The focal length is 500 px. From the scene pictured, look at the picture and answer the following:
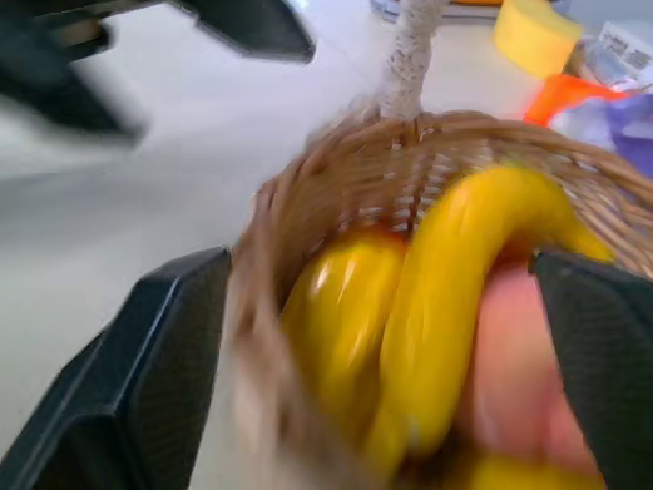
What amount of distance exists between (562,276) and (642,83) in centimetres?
53.6

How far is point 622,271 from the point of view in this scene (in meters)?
0.081

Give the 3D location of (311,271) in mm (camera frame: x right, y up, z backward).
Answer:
(-6, -11, -201)

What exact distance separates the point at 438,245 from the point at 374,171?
0.070 m

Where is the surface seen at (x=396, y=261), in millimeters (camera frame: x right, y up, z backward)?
(28, -6, -196)

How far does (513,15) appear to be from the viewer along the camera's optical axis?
20.05 inches

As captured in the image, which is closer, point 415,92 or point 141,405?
point 141,405

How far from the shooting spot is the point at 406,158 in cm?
23.6

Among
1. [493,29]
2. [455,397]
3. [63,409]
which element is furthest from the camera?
[493,29]

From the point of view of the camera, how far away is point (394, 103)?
21.0 cm

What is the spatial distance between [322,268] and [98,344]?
13.4cm

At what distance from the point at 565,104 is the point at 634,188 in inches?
9.41

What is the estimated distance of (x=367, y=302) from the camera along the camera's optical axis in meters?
0.183

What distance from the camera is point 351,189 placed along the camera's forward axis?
0.757 ft

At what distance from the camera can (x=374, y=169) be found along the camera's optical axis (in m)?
0.232

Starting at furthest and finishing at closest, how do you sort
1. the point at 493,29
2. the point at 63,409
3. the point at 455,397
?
1. the point at 493,29
2. the point at 455,397
3. the point at 63,409

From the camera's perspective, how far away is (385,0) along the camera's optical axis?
538 millimetres

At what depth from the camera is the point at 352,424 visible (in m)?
0.164

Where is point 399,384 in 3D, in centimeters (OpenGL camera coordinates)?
(2.3, -4.3, -15.4)

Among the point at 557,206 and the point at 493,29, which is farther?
the point at 493,29

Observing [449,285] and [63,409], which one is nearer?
[63,409]

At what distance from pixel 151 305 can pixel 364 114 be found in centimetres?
16.1

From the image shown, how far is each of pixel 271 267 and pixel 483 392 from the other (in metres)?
0.080
